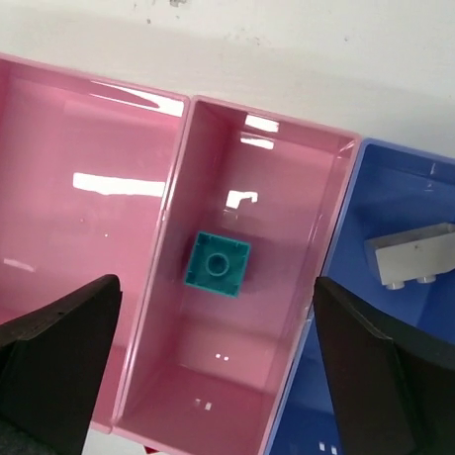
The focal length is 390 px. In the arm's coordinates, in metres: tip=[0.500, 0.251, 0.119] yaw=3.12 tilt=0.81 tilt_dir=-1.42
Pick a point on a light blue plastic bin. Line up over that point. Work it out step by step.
Light blue plastic bin: pixel (403, 188)
Going straight down, the gripper lands at: (246, 256)
Gap right in the image ≈ 0.088 m
Gap up in the image ≈ 0.040 m
Image right, in the arm's axes = (cos(yaw), sin(yaw)) = (cos(3.12), sin(3.12)) = (-1.000, 0.022)
Image up, in the arm's axes = (-sin(yaw), cos(yaw)) = (-0.022, -1.000)
Move = gap right × image right + gap up × image up = 0.088 × (-1.000, 0.022) + 0.040 × (-0.022, -1.000) = (-0.089, -0.038) m
Target = tip + move = (0.500, 0.251) + (-0.089, -0.038) = (0.411, 0.213) m
Distance to move = √((-0.089)² + (-0.038)²) = 0.097 m
Lined up before moving (within 0.02 m)? 0.097 ≥ 0.02, so no
